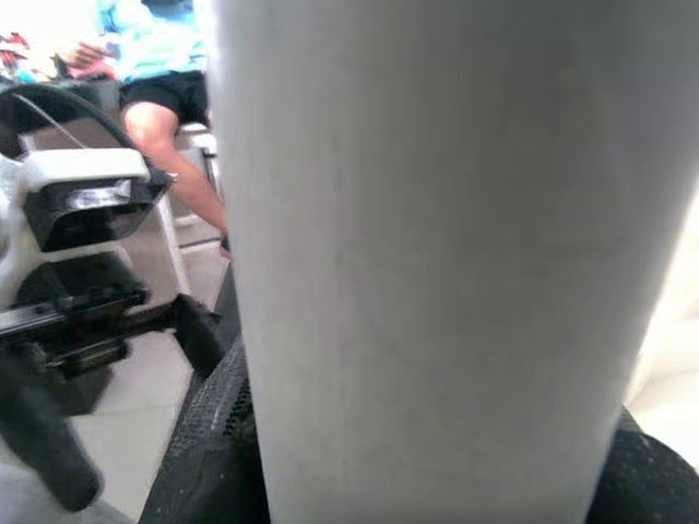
- Which of these two is further from the camera: the seated person at (165, 98), the surface at (204, 407)? Tell me briefly.
- The seated person at (165, 98) is the more distant one.
- Give me the depth of the surface at (83, 485). Tell me briefly.
- Its depth is about 151 millimeters.
- Estimate the camera's range to the surface at (659, 28). Tell me briefly.
- Looks like 35 millimeters.
- How much distance separates the camera from the surface at (147, 311)? Tell me briefly.
- Approximately 228 millimeters.
- What's the distance from my viewpoint to the surface at (273, 87)? Tell me briefly.
- Roughly 41 millimeters.
- Guess how far the surface at (498, 358) is from the lens. Tell me briefly.
- I'd say 46 millimeters.
- What's the depth to the surface at (35, 277)? Tell me briefly.
- 188 millimeters, roughly.
